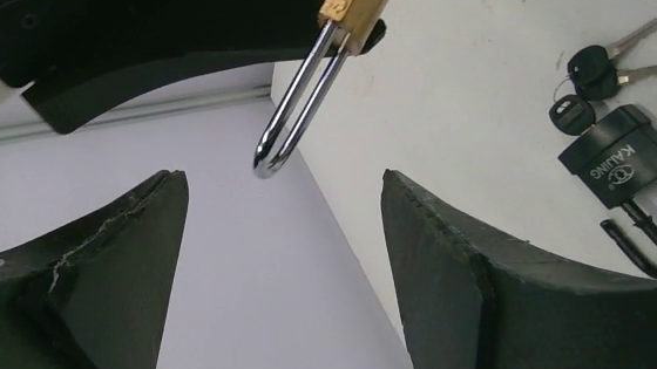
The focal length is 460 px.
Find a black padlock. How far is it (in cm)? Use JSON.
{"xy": [614, 157], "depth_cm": 29.6}
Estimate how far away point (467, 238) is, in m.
0.090
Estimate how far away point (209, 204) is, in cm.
81.2
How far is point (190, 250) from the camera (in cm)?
74.6
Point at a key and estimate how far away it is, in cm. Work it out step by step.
Position in the image: (571, 114)
Edge pixels: (558, 101), (587, 130)
Size in the image = √((587 − 558)² + (130 − 101)²) = 41 px
True size ≈ 2.8 cm
Depth = focal length × true size / size in the image = 460 × 2.8 / 41 = 31.4 cm
